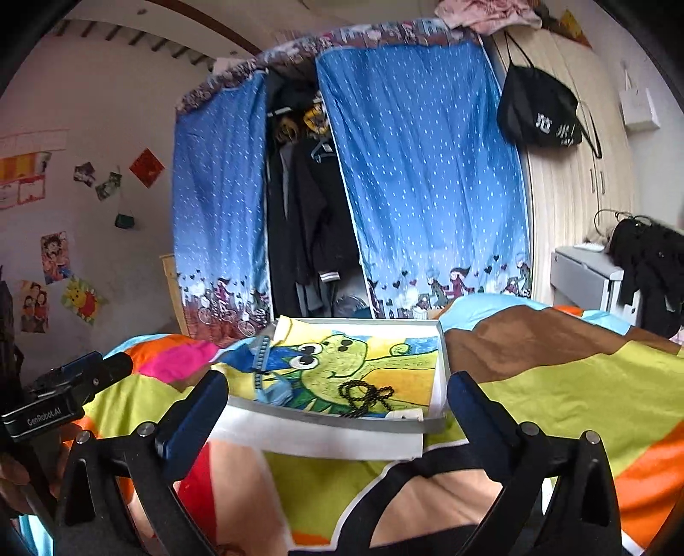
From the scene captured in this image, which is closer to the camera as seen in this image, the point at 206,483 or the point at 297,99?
the point at 206,483

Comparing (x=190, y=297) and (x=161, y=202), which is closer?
(x=190, y=297)

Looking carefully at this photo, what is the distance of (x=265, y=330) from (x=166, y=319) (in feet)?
7.424

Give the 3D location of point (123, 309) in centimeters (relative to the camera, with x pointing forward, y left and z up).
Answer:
(172.7, 186.7, -9.6)

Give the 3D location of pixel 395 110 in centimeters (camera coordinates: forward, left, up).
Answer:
(77.5, -21.3, 69.4)

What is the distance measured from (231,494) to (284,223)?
0.959 metres

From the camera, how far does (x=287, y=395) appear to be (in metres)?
0.375

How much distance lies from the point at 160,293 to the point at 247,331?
160.5cm

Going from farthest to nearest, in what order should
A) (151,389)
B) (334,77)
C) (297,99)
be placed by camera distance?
1. (297,99)
2. (334,77)
3. (151,389)

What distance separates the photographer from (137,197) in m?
1.800

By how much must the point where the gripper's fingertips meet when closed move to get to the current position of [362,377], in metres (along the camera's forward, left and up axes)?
(0.281, -0.038, -0.091)

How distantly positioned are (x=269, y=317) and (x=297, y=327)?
680 mm

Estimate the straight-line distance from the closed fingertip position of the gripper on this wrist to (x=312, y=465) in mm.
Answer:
223

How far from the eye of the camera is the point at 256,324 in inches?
46.26

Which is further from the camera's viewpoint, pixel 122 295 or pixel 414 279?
pixel 122 295

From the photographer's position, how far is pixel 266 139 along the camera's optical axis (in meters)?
0.931

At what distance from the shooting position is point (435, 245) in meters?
0.887

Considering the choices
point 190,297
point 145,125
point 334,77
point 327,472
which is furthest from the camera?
point 145,125

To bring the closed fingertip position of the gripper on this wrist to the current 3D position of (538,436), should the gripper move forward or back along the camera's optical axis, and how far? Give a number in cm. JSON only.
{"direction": "back", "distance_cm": 7.3}

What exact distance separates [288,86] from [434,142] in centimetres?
70.5

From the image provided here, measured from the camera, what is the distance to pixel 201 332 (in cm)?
130.6

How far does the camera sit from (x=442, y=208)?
0.837m

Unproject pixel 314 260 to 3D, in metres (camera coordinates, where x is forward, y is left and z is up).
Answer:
(1.090, 0.097, 0.157)

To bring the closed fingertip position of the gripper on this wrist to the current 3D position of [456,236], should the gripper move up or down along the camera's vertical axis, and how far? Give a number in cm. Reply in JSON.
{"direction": "up", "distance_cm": 25.2}

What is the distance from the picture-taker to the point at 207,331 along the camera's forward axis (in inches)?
51.81

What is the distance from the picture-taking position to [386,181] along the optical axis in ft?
2.892

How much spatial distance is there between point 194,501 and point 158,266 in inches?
97.30
